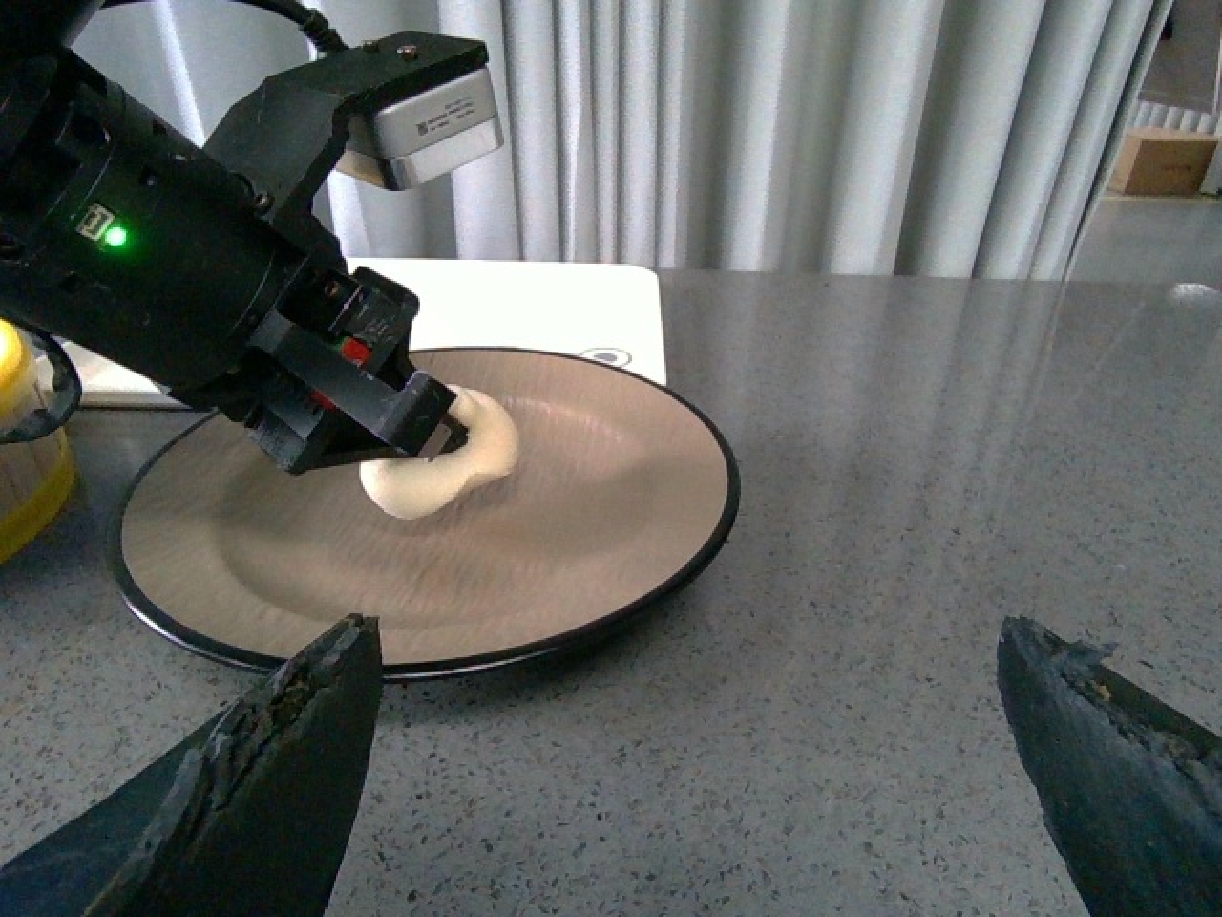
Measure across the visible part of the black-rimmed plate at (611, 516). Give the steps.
Real size: about 21.1 cm
Edges: (122, 588), (728, 445)
Size in pixels = sqrt((728 - 122)^2 + (588 - 445)^2) = 623 px
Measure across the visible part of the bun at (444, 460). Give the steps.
Real size: about 6.0 cm
Edges: (387, 514), (502, 408)
Size in pixels = sqrt((502 - 387)^2 + (514 - 408)^2) = 156 px
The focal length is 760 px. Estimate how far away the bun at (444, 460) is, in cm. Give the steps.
Depth = focal length * real size / size in pixels = 760 * 6.0 / 156 = 29.2 cm
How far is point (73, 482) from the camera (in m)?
0.37
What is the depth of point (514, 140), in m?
0.64
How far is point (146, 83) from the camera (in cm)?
66.5
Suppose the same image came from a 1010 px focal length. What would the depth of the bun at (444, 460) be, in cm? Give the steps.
Depth = focal length * real size / size in pixels = 1010 * 6.0 / 156 = 38.8 cm
